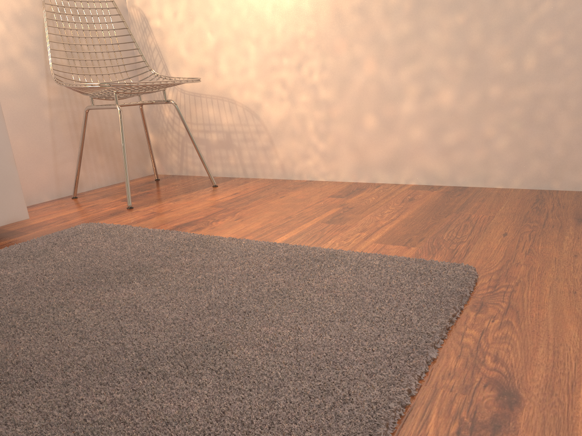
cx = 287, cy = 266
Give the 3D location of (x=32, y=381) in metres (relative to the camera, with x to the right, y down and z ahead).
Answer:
(-0.39, 0.18, 0.77)

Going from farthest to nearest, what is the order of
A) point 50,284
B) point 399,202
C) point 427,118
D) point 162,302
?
point 427,118 > point 399,202 > point 50,284 > point 162,302

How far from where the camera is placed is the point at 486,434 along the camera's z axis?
62cm

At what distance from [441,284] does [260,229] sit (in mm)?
698

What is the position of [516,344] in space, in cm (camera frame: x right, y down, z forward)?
(37, 13, 82)

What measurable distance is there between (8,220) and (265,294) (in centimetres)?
108

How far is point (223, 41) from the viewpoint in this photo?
89.3 inches

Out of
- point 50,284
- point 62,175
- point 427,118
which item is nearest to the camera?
point 50,284

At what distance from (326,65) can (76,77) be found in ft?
3.75

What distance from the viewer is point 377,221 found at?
5.11ft

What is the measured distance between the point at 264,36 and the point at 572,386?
1931 mm

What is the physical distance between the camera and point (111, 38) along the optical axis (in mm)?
2423

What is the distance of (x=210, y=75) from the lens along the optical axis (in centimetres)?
236

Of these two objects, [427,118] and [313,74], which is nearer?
[427,118]

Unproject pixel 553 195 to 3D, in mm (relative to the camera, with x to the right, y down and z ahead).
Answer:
(914, -244, 1719)

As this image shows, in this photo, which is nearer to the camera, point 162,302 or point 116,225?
point 162,302

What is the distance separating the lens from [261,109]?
2.29 meters

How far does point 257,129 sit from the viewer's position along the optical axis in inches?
91.9

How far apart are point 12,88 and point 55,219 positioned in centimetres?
62

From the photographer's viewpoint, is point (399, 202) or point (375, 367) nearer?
point (375, 367)

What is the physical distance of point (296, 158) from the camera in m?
2.28

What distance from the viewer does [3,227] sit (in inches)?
71.4

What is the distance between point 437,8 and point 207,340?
5.11 ft
